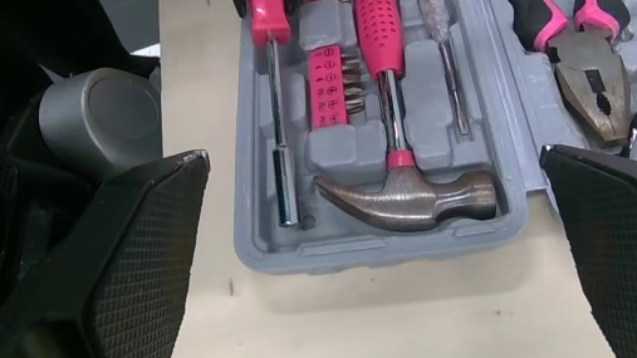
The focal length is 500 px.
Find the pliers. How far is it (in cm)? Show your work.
Location: (589, 72)
Endpoints: (519, 37), (622, 1)
Size in pixels = √((622 - 519)² + (37 - 1)²) = 109 px
Physical size ≈ 4.8 cm
Distance = focal length × physical size / size in pixels = 500 × 4.8 / 109 = 22.0 cm
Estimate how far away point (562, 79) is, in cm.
21.0
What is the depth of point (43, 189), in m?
0.299
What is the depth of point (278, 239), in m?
0.212
